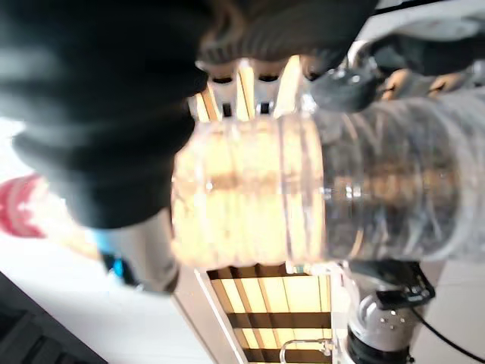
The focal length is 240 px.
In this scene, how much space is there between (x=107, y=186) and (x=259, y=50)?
0.063 metres

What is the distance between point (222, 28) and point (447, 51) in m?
0.099

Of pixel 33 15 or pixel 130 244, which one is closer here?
pixel 33 15

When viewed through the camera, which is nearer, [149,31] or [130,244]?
[149,31]

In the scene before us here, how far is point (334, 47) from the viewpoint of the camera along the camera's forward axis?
0.080m

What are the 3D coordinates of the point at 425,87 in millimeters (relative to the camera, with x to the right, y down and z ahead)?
(127, -69, 155)

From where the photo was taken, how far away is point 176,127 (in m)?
0.065

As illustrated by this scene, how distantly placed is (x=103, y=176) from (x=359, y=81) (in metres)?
0.110

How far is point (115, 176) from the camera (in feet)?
0.204

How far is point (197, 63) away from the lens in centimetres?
6.2

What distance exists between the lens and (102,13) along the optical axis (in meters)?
0.041

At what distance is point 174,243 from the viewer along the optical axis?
0.122m

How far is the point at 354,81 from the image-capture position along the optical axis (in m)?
0.107

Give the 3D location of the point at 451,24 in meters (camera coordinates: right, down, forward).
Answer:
(0.091, -0.070, 0.097)

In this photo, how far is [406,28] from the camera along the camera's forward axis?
0.106 m

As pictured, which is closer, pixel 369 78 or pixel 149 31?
pixel 149 31

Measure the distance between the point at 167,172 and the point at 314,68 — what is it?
3.05 inches

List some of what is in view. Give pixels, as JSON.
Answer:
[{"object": "ribbed bottle", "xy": [303, 191]}]
